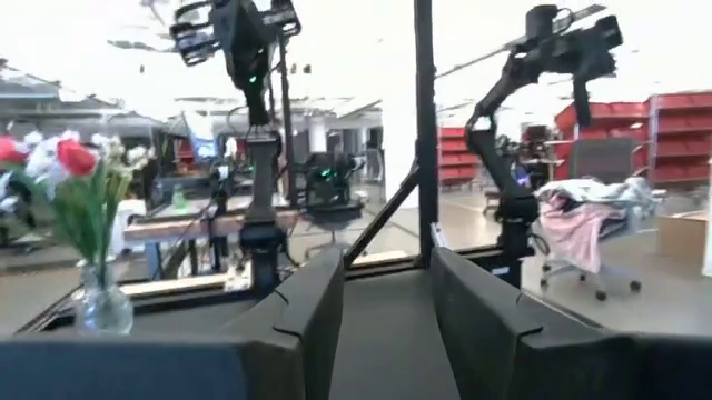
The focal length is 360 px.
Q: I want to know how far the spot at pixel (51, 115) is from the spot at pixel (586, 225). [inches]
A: Roughly 226.7 in.
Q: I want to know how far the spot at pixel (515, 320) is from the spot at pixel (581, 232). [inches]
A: Roughly 115.4 in.
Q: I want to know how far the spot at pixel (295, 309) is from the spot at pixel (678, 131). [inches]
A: Roughly 211.0 in.
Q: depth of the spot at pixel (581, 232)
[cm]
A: Somewhere near 254.1 cm.
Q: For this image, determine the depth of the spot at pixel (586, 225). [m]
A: Approximately 2.504 m.
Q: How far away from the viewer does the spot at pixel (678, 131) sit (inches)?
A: Somewhere near 156.4 in.
